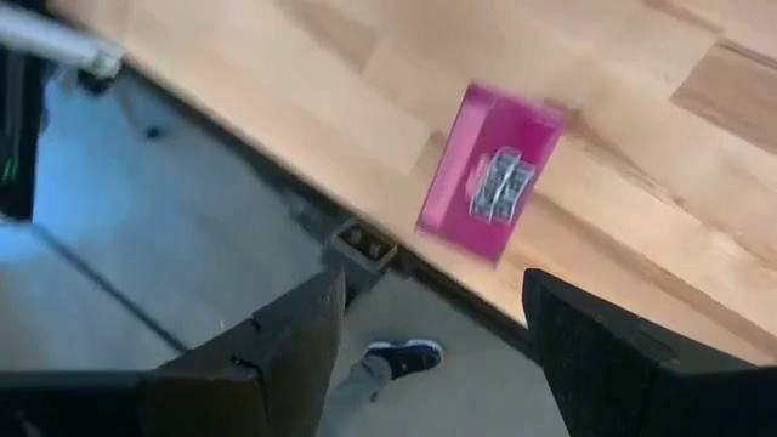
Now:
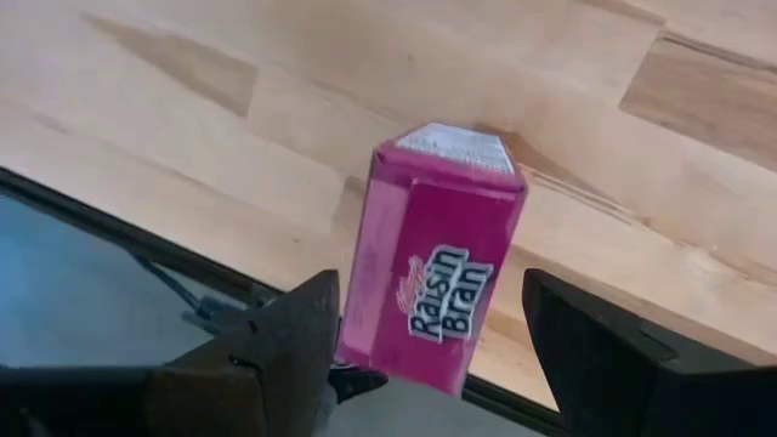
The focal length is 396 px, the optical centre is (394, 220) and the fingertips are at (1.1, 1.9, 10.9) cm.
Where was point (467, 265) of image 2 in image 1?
[519, 163]
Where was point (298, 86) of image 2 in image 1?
[408, 54]
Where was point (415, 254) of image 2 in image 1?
[485, 151]
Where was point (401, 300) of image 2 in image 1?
[468, 187]
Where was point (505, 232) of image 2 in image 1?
[545, 149]
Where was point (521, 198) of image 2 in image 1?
[560, 129]
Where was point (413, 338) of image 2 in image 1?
[471, 218]
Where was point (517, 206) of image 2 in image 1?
[556, 134]
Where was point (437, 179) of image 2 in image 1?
[509, 104]
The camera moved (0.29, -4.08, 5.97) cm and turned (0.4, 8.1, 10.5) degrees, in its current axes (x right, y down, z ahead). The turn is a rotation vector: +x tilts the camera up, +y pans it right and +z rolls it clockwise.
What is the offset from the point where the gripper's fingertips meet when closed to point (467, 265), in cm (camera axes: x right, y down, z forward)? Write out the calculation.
Match in image 1: (519, 163)
Lens distortion: small
With the camera's turn undone = (519, 163) rotated by (-0.4, -8.1, -10.5) degrees = (448, 151)
Parallax in y = 151 - 265 = -114 px
Pixels from centre = 151 - 220 = -69 px
Depth = (focal length · move down - pixels from centre · move ahead) / parallax = (396 · (-4.08) - (-69) · 5.97) / (-114) = (-1615.68 - (-411.93)) / (-114) = -1203.75 / (-114) = 10.6 cm
Right of the camera = (x - centre x) · depth / focal length = (467 - 394) · 10.6 / 396 = 2.0 cm
Down from the camera = (y - centre y) · depth / focal length = (265 - 220) · 10.6 / 396 = 1.2 cm
From the fingertips = (right, down, depth) - fingertips = (2.0, 1.2, 10.6) - (1.1, 1.9, 10.9) = (0.9, -0.7, -0.3) cm
Would closing now pinch that exact spot? yes
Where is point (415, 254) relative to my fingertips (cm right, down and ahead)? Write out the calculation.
Match in image 1: (485, 151)
Lens distortion: small
With the camera's turn undone = (485, 151) rotated by (-0.4, -8.1, -10.5) degrees = (414, 145)
Parallax in y = 145 - 254 = -109 px
Pixels from centre = 145 - 220 = -75 px
Depth = (focal length · move down - pixels from centre · move ahead) / parallax = (396 · (-4.08) - (-75) · 5.97) / (-109) = (-1615.68 - (-447.75)) / (-109) = -1167.93 / (-109) = 10.7 cm
Right of the camera = (x - centre x) · depth / focal length = (415 - 394) · 10.7 / 396 = 0.6 cm
Down from the camera = (y - centre y) · depth / focal length = (254 - 220) · 10.7 / 396 = 0.9 cm
From the fingertips = (right, down, depth) - fingertips = (0.6, 0.9, 10.7) - (1.1, 1.9, 10.9) = (-0.5, -1.0, -0.2) cm
Would closing now pinch that exact spot? yes
